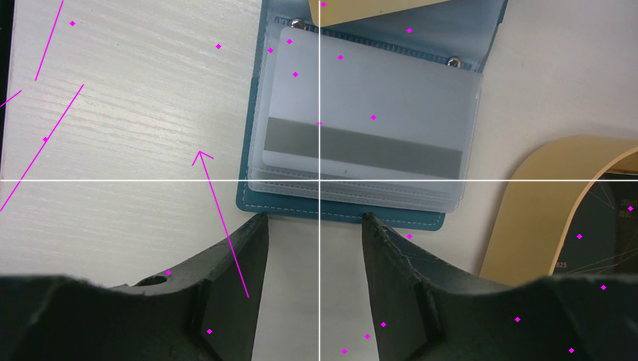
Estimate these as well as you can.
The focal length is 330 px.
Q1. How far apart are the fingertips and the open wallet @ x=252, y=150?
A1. about 44 millimeters

